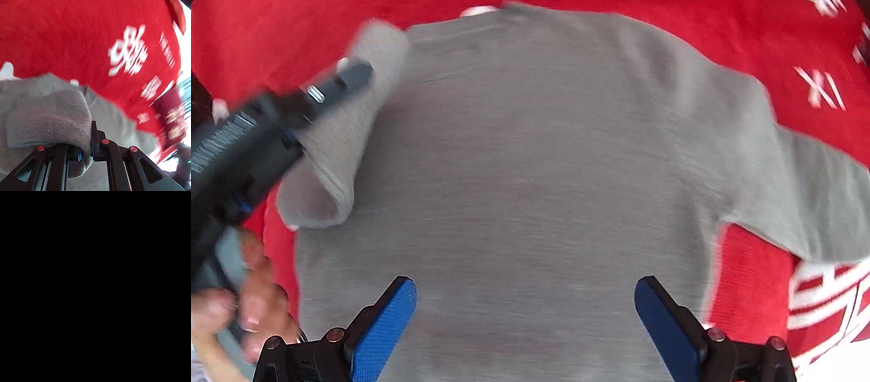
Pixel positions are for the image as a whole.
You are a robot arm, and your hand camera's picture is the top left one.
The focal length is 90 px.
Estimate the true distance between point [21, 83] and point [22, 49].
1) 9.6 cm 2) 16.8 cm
1
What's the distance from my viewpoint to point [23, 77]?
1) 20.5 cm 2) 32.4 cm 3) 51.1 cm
1
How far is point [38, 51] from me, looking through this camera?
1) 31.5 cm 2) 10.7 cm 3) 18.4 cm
3
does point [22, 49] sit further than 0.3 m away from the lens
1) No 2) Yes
1
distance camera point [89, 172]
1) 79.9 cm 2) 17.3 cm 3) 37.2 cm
2
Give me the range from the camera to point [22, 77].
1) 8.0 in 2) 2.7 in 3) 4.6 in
1
